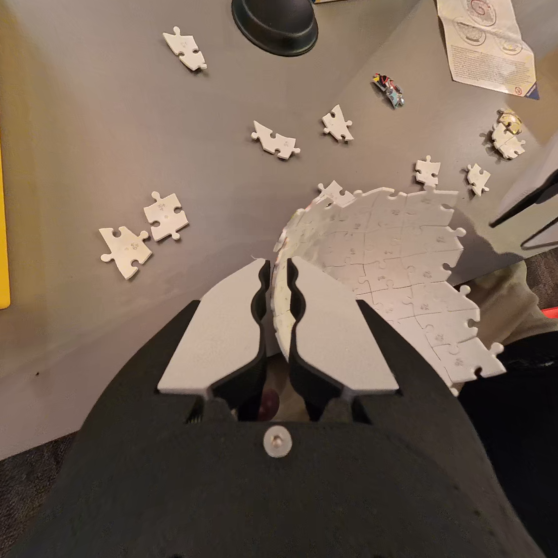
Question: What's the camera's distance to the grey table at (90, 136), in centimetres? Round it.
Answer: The grey table at (90, 136) appears at a camera distance of 18 centimetres.

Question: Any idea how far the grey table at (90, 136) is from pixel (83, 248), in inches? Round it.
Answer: distance from the grey table at (90, 136) to pixel (83, 248) is roughly 4 inches

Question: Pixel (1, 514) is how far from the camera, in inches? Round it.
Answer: Looking through the camera, pixel (1, 514) is about 25 inches away.

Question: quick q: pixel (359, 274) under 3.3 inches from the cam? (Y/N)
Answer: N

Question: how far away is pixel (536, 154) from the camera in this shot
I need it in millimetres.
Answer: From the viewpoint of this photo, pixel (536, 154) is 299 millimetres away.

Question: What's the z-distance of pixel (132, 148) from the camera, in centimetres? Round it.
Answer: Pixel (132, 148) sits 18 centimetres from the camera.

